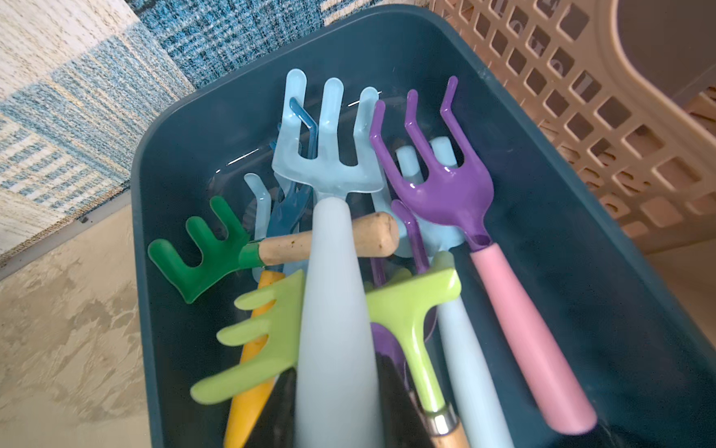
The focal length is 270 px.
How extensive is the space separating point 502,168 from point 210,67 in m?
0.247

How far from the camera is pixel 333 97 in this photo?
0.213 meters

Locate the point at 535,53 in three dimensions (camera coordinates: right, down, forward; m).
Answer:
(0.121, -0.110, 0.193)

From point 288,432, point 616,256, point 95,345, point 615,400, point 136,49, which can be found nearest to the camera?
point 288,432

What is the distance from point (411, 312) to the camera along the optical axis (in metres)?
0.151

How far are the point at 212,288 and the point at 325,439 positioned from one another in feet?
0.545

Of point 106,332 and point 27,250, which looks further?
point 27,250

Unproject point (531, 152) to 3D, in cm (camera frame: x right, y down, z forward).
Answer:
(9.8, -3.8, 16.2)

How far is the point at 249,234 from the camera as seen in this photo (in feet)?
0.654

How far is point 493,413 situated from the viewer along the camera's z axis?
16.5 centimetres

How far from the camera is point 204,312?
0.600 feet

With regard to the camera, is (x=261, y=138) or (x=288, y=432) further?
(x=261, y=138)

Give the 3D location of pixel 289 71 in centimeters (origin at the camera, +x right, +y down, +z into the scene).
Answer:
(-4.9, -10.1, 18.9)

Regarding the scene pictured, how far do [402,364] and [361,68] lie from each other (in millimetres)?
200

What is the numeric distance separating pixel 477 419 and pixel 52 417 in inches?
12.68

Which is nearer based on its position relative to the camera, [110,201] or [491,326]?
[491,326]

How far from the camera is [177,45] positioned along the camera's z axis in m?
0.204

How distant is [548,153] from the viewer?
0.154 meters

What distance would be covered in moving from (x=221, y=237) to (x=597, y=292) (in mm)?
249

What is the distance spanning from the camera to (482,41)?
0.231 metres

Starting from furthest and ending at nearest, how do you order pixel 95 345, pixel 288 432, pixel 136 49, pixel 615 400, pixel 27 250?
pixel 27 250, pixel 95 345, pixel 136 49, pixel 615 400, pixel 288 432

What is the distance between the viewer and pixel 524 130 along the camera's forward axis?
0.160 metres

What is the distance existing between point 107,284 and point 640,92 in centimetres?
40.5
